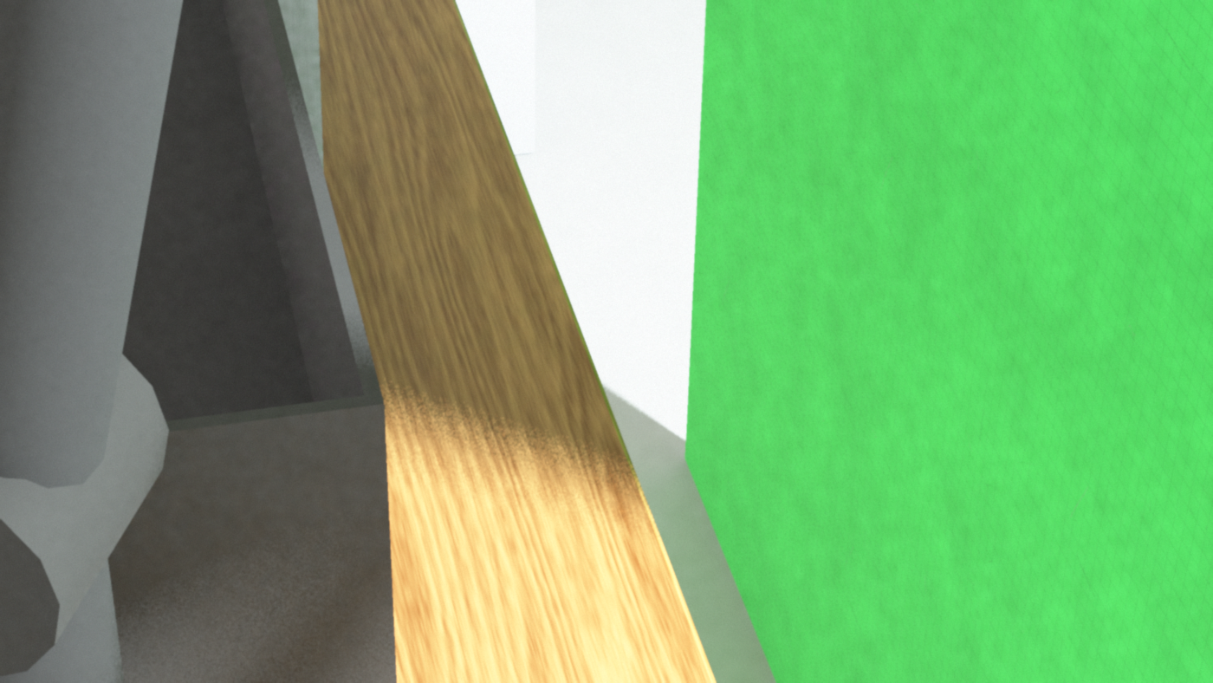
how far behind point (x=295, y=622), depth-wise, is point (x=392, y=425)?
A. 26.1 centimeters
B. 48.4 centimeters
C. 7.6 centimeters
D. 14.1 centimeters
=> D
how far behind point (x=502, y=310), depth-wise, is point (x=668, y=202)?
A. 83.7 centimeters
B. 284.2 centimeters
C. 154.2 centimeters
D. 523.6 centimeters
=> C
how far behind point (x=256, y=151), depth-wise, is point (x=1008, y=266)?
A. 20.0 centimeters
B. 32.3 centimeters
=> B
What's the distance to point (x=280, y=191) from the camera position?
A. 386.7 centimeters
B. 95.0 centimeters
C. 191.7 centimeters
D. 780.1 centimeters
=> B
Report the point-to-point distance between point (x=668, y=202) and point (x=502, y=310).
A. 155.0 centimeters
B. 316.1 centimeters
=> A
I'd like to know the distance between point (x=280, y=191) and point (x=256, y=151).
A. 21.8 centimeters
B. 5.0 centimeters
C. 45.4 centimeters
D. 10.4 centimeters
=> D
